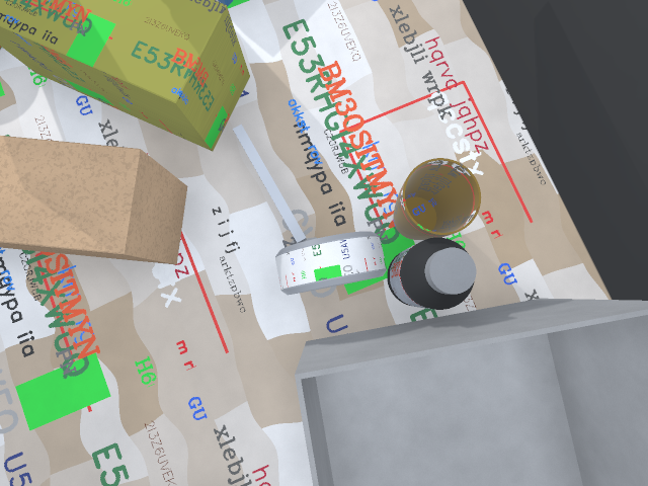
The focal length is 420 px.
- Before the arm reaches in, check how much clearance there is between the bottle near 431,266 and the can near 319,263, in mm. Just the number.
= 7
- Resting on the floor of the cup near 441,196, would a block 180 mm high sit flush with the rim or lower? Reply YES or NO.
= NO
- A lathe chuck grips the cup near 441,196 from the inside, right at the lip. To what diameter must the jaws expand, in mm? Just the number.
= 53
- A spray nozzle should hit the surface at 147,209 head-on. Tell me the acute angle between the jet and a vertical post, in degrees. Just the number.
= 90
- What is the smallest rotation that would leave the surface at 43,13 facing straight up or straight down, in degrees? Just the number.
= 0
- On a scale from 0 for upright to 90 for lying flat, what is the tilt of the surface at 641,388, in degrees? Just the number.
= 0
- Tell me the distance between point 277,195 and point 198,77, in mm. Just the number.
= 115
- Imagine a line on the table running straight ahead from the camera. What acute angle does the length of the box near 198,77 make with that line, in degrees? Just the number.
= 67
